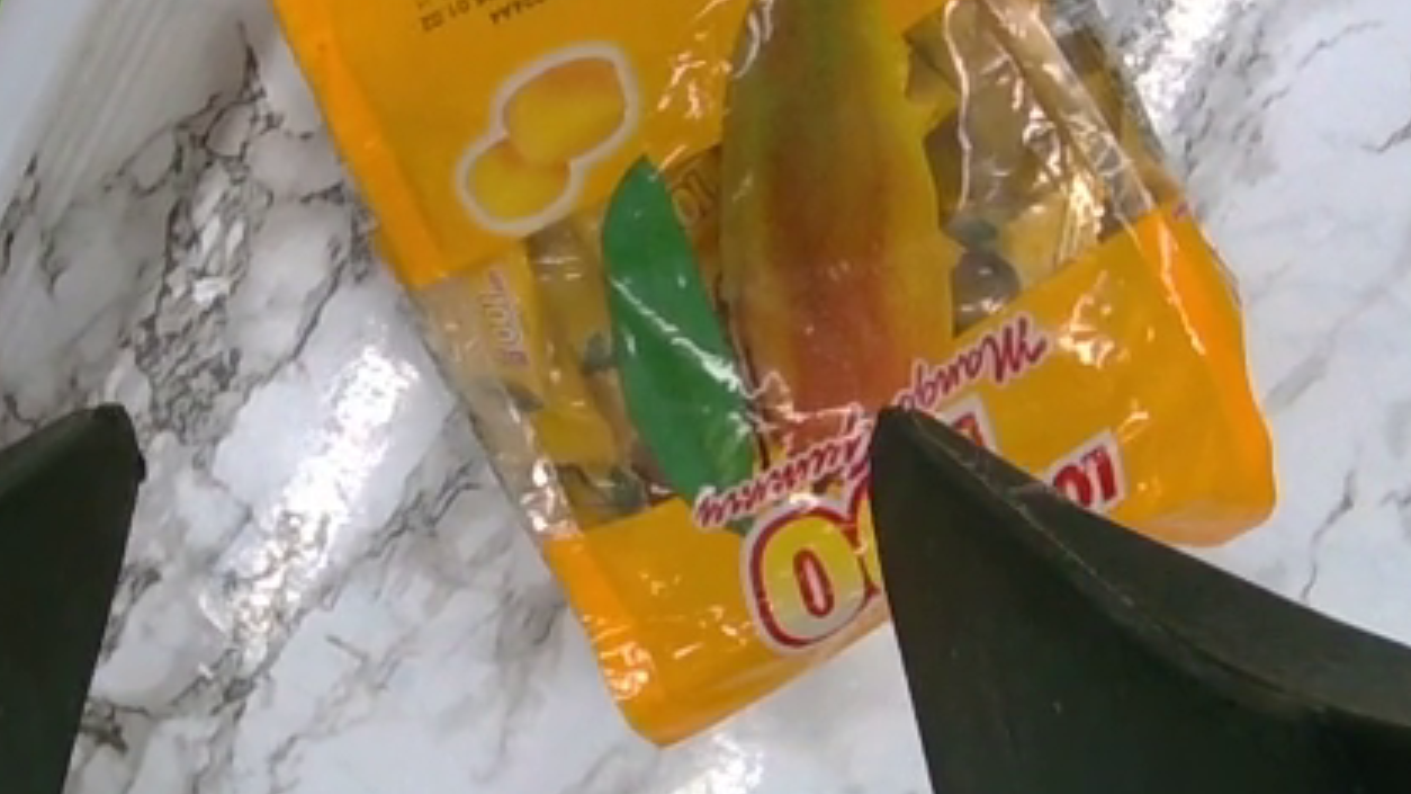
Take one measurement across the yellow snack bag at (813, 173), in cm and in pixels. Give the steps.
Actual span ~ 13.0 cm
Edges: (441, 348), (1101, 38)
Apparent span = sqrt((1101 - 441)**2 + (348 - 38)**2) = 729 px
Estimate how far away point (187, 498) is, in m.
0.301
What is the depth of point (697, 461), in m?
0.219
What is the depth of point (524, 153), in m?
0.215
